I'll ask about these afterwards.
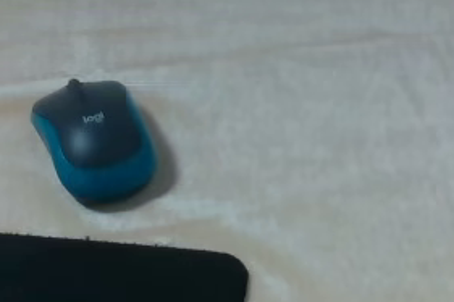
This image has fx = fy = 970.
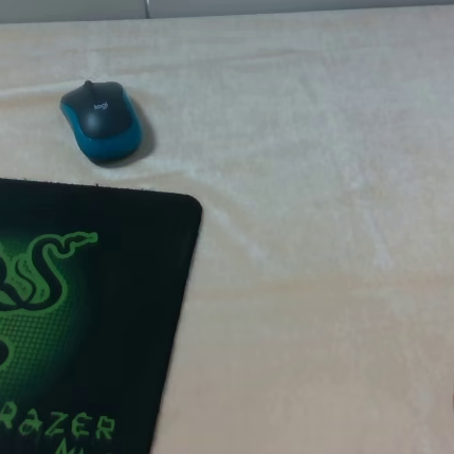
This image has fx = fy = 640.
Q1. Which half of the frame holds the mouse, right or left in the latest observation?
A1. left

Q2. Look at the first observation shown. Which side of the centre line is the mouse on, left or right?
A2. left

